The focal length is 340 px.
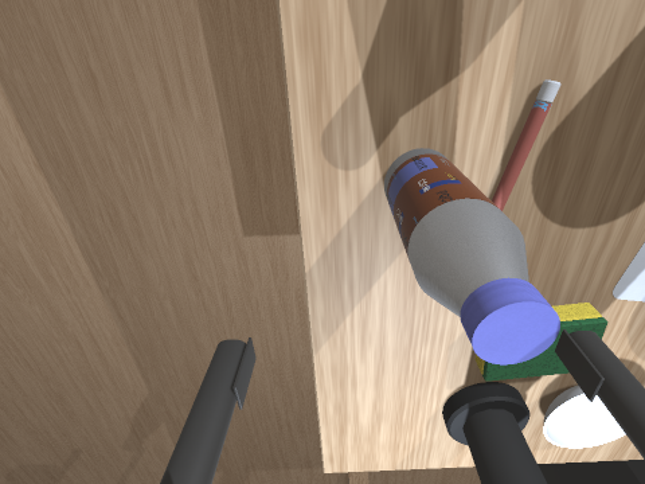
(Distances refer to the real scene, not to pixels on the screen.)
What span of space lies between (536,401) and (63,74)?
3.826 ft

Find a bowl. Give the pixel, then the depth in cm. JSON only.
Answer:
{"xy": [579, 421], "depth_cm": 37.5}

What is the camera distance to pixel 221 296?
1.207 meters

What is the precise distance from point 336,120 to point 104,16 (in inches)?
34.76

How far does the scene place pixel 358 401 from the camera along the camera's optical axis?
0.371 metres

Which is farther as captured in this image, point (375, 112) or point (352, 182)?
point (352, 182)

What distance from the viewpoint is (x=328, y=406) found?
37.6 cm

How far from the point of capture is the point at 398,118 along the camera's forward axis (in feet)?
0.728

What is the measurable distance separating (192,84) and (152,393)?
1265 millimetres

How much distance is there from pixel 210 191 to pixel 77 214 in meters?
0.414

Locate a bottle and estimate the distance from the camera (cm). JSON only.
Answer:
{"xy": [469, 257], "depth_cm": 12.9}

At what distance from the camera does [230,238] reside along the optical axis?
1.088m

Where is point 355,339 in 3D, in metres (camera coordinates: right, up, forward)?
(0.032, -0.094, 0.324)

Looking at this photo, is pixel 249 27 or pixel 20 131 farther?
pixel 20 131

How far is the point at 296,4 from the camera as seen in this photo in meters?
0.193

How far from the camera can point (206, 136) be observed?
93.1 cm

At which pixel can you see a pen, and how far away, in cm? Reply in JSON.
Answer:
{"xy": [526, 141], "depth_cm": 21.7}

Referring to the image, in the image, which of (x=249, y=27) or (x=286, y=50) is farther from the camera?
(x=249, y=27)

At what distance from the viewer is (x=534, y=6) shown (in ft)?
0.617

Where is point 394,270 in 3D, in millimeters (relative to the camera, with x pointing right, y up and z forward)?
(61, -25, 283)
